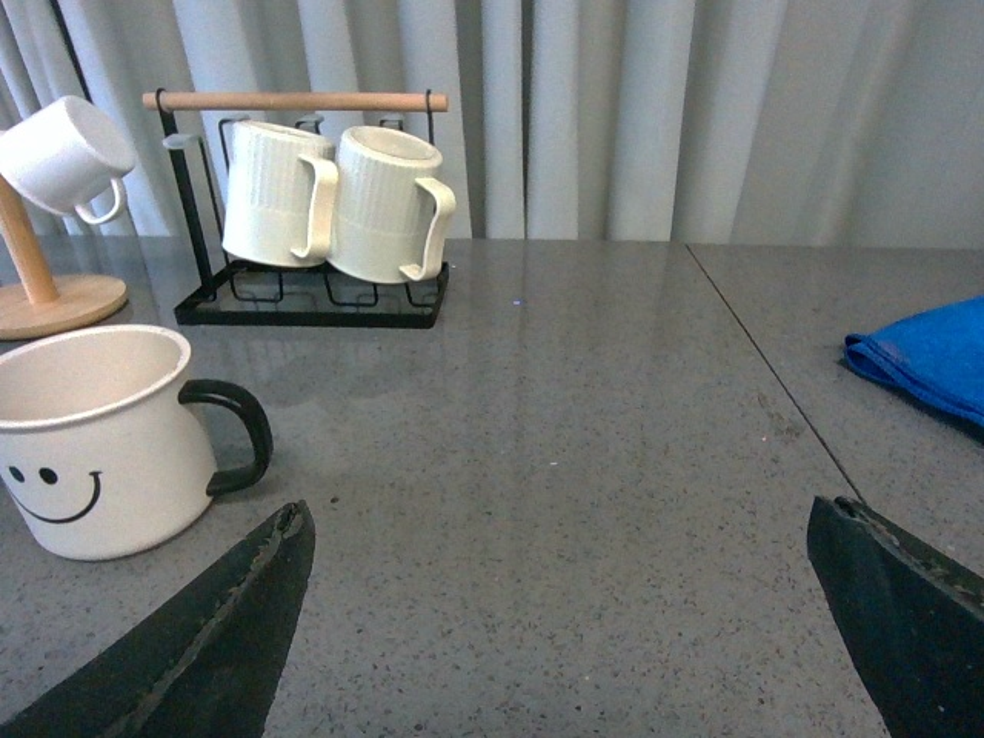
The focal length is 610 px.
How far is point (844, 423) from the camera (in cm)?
40.5
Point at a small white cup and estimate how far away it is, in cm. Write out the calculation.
Pixel: (63, 154)
Edge pixels: (37, 207), (101, 111)
Apparent size = sqrt((101 - 37)**2 + (207 - 111)**2) = 115 px
True size ~ 9.6 cm
Depth = focal length * true size / apparent size = 610 * 9.6 / 115 = 50.9 cm
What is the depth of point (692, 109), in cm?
68.6
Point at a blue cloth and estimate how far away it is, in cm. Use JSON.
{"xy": [929, 354], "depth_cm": 43.6}
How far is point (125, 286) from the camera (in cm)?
59.1
